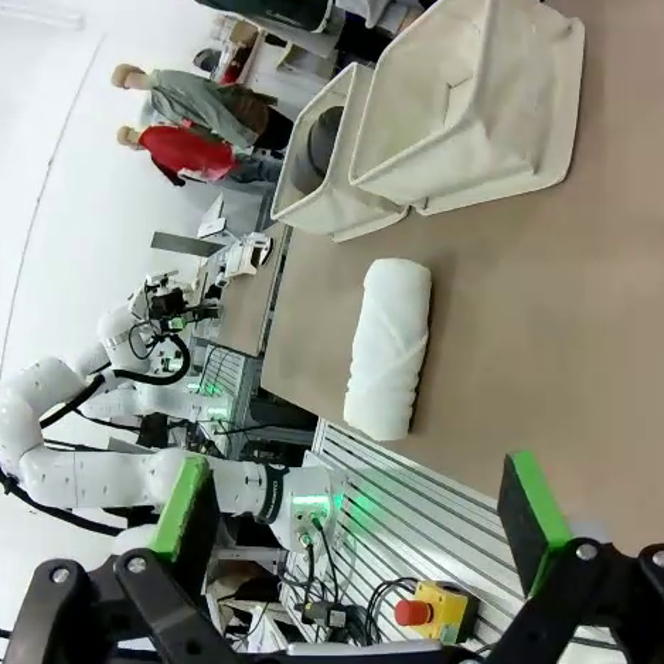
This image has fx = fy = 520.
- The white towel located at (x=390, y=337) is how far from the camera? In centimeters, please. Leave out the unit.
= 59.1
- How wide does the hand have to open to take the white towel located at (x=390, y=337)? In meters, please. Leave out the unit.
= 0.086
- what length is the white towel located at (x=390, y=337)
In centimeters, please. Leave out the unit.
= 21.3
